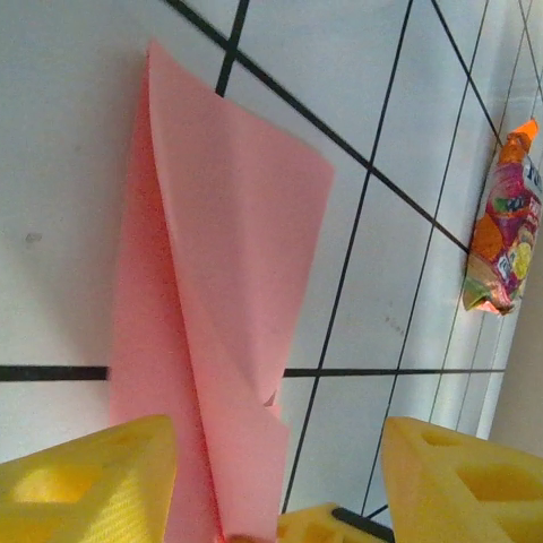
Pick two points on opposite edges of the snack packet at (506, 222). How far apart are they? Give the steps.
Actual size ≈ 15.1 cm
Edge pixels: (487, 310), (529, 120)
Size in pixels = √((529 − 487)² + (310 − 120)²) = 195 px
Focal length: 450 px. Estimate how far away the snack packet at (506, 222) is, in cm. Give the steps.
Depth = focal length × actual size ÷ size in pixels = 450 × 15.1 ÷ 195 = 34.8 cm
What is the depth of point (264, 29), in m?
0.143
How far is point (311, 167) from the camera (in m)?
0.177
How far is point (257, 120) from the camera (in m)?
0.148
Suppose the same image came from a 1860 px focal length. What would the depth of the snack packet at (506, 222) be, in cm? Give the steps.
Depth = focal length × actual size ÷ size in pixels = 1860 × 15.1 ÷ 195 = 144.0 cm
